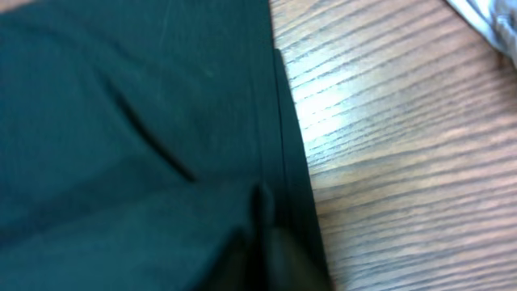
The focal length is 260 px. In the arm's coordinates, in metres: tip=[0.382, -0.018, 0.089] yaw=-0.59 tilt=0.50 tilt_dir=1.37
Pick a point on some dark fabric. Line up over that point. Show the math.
Dark fabric: pixel (157, 201)
Going straight down, the gripper lands at: (283, 198)
Offset right in the image ≈ -0.098 m
Offset up in the image ≈ -0.005 m
Image right, in the arm's axes = (cos(yaw), sin(yaw)) = (cos(-0.59), sin(-0.59)) = (0.831, -0.556)
Image up, in the arm's axes = (-sin(yaw), cos(yaw)) = (0.556, 0.831)
Move = offset right * image right + offset up * image up = -0.098 * (0.831, -0.556) + (-0.005) * (0.556, 0.831) = (-0.084, 0.050) m
Goal = tip + move = (0.382, -0.018) + (-0.084, 0.050) = (0.298, 0.032) m
Distance to move = sqrt((-0.084)^2 + 0.050^2) = 0.098 m
Already lined up (within 0.02 m)? 0.098 >= 0.02, so no
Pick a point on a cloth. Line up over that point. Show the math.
Cloth: pixel (490, 14)
Going straight down, the gripper lands at: (283, 198)
Offset right in the image ≈ 0.123 m
Offset up in the image ≈ 0.113 m
Image right, in the arm's axes = (cos(yaw), sin(yaw)) = (cos(-0.59), sin(-0.59)) = (0.831, -0.556)
Image up, in the arm's axes = (-sin(yaw), cos(yaw)) = (0.556, 0.831)
Move = offset right * image right + offset up * image up = 0.123 * (0.831, -0.556) + 0.113 * (0.556, 0.831) = (0.165, 0.026) m
Goal = tip + move = (0.382, -0.018) + (0.165, 0.026) = (0.547, 0.008) m
Distance to move = sqrt(0.165^2 + 0.026^2) = 0.167 m
Already lined up (within 0.02 m)? 0.167 >= 0.02, so no
